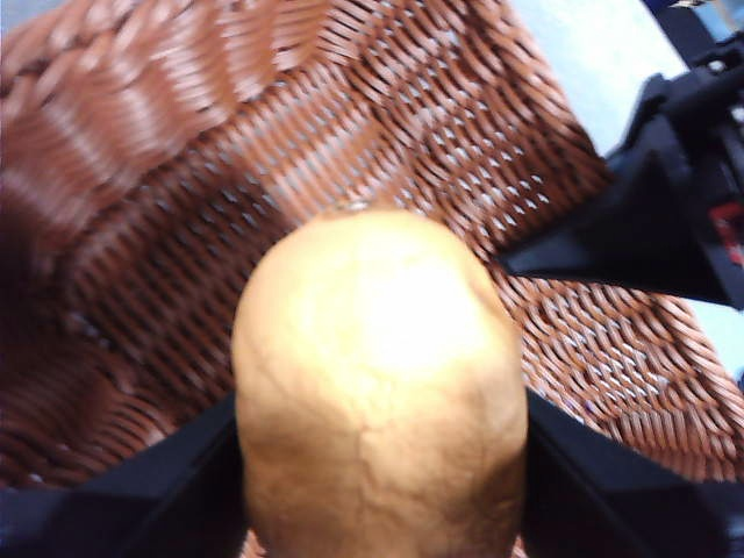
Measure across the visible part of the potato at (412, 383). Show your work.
Real size ≈ 5.4 cm
Endpoints: (236, 383), (523, 383)
Apparent size = 523 - 236 = 287 px
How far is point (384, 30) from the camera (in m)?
0.24
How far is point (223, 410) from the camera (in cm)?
12.1
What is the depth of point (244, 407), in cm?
9.7
